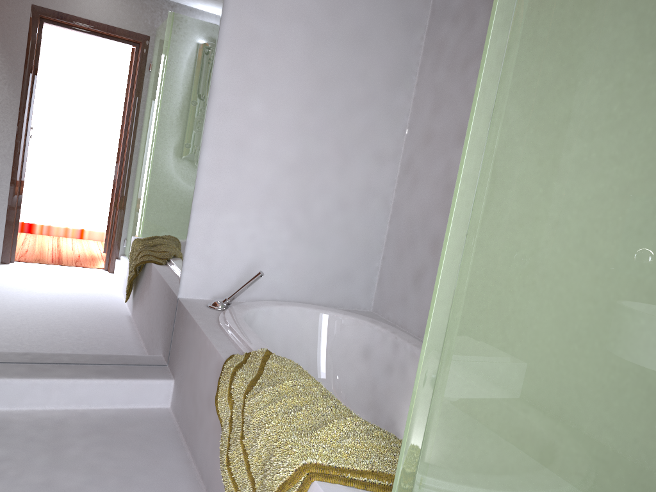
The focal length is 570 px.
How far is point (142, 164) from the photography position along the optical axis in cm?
242

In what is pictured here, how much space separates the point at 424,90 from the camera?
2879 millimetres

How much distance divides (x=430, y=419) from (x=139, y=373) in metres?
1.81

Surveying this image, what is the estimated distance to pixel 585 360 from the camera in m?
0.75

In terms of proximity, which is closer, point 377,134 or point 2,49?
point 2,49

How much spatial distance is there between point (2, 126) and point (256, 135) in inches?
40.5

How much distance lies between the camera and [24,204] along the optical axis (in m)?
2.26

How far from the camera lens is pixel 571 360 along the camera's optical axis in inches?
30.2

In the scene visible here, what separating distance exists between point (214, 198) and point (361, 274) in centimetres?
89

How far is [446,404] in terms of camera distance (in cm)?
98

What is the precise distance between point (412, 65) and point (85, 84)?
1.57 m

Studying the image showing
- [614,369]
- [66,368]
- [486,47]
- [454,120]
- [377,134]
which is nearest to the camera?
[614,369]

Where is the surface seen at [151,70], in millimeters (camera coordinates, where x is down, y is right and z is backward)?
(-732, -738, -2374)

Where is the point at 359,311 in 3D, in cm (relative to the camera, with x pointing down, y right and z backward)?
(35, 17, -304)

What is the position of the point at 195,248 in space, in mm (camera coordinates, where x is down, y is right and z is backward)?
(10, -608, -2610)

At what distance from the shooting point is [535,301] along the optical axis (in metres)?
0.83

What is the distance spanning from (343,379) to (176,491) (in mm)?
1003

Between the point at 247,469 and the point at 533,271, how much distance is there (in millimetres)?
1001

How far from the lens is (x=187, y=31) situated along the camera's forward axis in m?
2.41

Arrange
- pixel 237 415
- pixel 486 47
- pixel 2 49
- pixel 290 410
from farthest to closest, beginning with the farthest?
1. pixel 2 49
2. pixel 237 415
3. pixel 290 410
4. pixel 486 47

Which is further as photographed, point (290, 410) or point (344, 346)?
point (344, 346)

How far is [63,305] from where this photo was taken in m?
2.39
